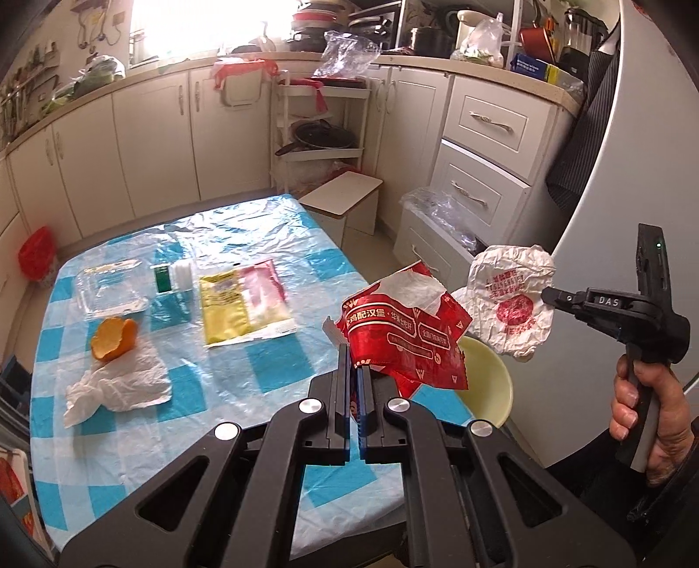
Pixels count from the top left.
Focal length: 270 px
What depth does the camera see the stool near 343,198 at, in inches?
34.4 inches
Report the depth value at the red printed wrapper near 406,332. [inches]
5.1 inches
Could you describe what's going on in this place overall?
This is a kitchen with white cabinets along the walls and a cluttered counter under a bright window. In the middle is a table with a blue and white checked cover, with an orange peel, a crumpled tissue and some packaging on it. A black gripper reaches in from the bottom, and a hand on the right holds a second gripper device.
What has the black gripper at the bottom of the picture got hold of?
It is holding a red printed wrapper with white writing on it.
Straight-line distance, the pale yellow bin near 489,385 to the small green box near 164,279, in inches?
23.6 inches
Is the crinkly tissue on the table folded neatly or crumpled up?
Crumpled up
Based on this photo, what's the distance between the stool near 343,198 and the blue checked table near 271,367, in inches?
28.9 inches
